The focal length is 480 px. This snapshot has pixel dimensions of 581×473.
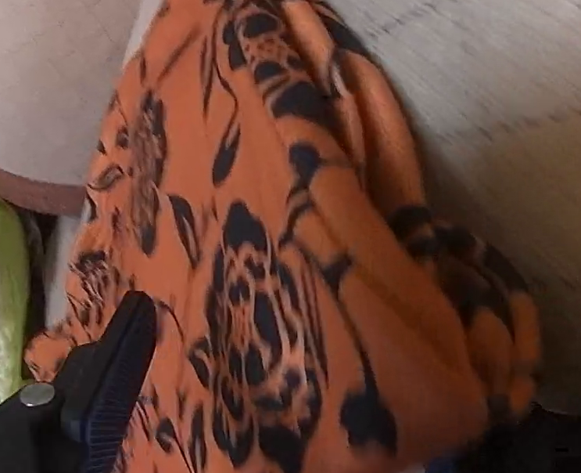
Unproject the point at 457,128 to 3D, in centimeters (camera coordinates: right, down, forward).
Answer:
(4.1, -2.5, 11.0)

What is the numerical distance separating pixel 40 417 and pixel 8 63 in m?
0.528

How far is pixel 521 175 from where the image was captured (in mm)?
96

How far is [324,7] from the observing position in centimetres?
14.8

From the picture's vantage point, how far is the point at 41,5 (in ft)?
1.351

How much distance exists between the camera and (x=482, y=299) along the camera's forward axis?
0.278ft

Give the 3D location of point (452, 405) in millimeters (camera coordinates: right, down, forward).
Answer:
(26, 28, 72)

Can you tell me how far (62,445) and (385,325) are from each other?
60 mm

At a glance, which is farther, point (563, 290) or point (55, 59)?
point (55, 59)

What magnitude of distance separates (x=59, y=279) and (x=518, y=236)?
0.697 meters

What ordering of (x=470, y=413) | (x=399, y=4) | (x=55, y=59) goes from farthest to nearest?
(x=55, y=59), (x=399, y=4), (x=470, y=413)

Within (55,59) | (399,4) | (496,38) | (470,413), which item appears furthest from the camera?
(55,59)

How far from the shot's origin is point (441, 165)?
0.378 feet

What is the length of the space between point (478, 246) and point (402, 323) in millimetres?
29

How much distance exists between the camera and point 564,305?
0.087m

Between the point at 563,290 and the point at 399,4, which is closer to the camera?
the point at 563,290

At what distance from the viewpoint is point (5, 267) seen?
1.907 feet

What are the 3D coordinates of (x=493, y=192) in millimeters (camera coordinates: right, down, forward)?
(46, -9, 102)

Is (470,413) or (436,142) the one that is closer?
(470,413)

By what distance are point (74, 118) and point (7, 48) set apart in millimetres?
120

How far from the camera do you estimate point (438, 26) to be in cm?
11.2

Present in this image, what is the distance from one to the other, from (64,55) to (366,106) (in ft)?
1.511

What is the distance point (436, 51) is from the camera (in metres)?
0.114
